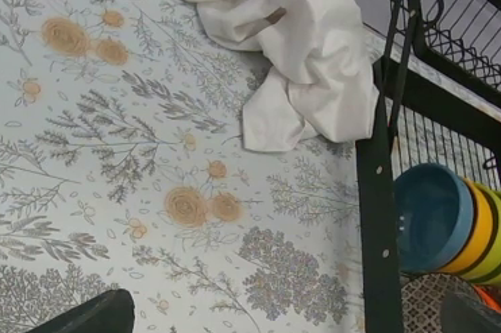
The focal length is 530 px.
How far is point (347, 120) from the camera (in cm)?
58.4
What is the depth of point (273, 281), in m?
0.496
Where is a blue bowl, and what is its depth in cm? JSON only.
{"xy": [434, 200], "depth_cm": 56.8}
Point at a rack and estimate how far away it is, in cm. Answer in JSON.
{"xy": [455, 22], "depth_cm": 75.5}
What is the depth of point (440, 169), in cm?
53.4
